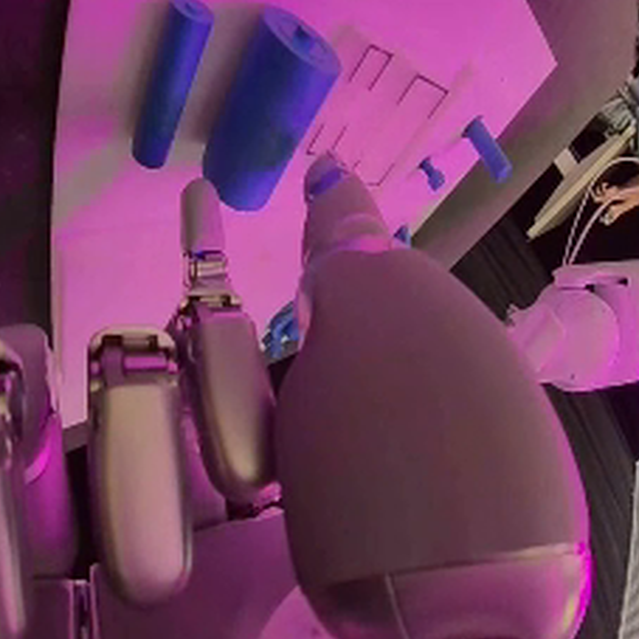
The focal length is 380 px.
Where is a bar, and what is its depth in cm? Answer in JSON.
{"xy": [167, 80], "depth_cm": 11.0}
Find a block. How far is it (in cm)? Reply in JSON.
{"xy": [268, 108], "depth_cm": 12.5}
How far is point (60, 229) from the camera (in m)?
0.147
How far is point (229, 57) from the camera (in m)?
0.133
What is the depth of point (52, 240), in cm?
14.9
